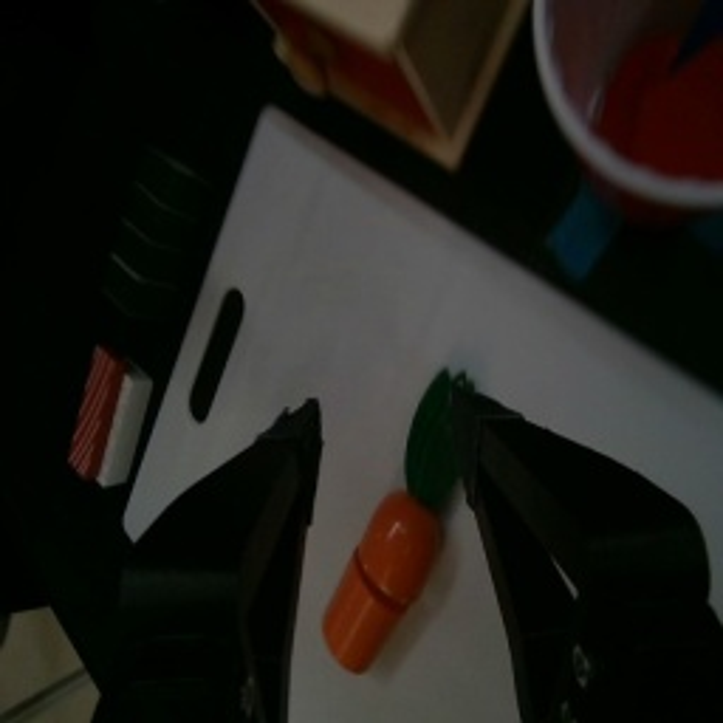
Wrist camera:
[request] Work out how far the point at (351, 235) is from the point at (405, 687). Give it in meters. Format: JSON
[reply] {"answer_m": 0.206}
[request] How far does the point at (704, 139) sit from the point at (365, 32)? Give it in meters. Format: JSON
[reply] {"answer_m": 0.132}
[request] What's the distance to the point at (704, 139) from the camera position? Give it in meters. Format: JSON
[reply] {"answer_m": 0.163}
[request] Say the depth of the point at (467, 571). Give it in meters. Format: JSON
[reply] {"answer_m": 0.243}
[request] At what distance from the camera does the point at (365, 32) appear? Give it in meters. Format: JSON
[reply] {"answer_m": 0.176}
